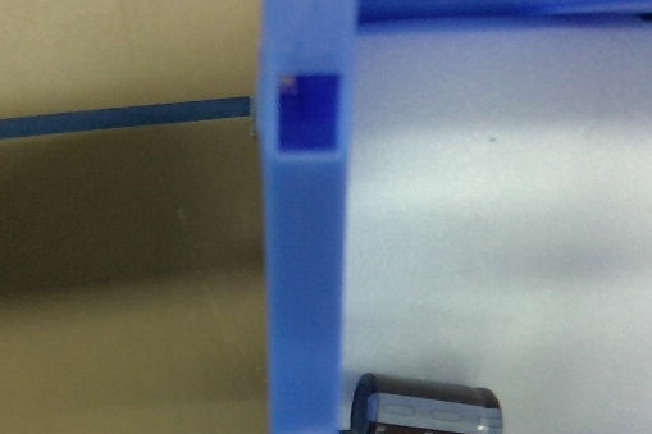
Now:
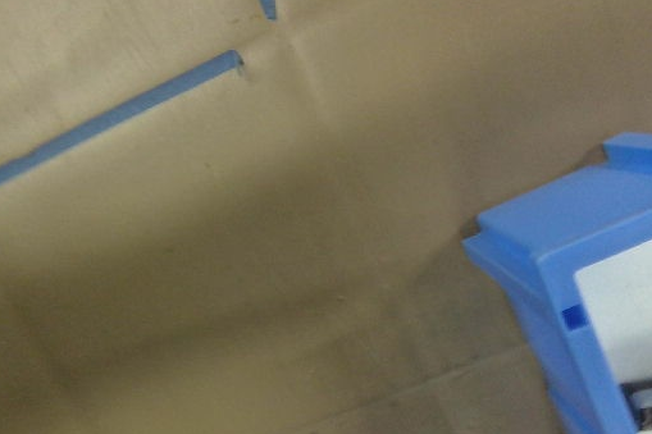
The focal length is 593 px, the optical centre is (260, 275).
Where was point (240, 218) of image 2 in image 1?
[193, 272]
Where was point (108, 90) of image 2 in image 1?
[89, 84]
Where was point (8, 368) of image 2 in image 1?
out of view
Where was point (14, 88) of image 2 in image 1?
out of view
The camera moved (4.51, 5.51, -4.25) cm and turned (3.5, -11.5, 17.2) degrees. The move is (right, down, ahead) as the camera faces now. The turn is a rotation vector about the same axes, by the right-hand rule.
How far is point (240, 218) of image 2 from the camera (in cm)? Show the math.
Match in image 1: (193, 272)
Lens distortion: small
Without the rotation = (193, 272) rotated by (-3.5, 11.5, -17.2) degrees = (318, 310)
Disparity in y = 310 - 218 = 92 px
Pixels from centre = 310 - 275 = 35 px
Depth = (focal length · move down - pixels from centre · move ahead) / disparity = (593 · 5.51 - 35 · (-4.25)) / 92 = (3267.43 - (-148.75)) / 92 = 3416.18 / 92 = 37.1 cm
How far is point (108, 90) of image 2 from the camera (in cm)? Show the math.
Match in image 1: (89, 84)
Lens distortion: small
Without the rotation = (89, 84) rotated by (-3.5, 11.5, -17.2) degrees = (172, 168)
Disparity in y = 168 - 90 = 78 px
Pixels from centre = 168 - 275 = -107 px
Depth = (focal length · move down - pixels from centre · move ahead) / disparity = (593 · 5.51 - (-107) · (-4.25)) / 78 = (3267.43 - 454.75) / 78 = 2812.68 / 78 = 36.1 cm
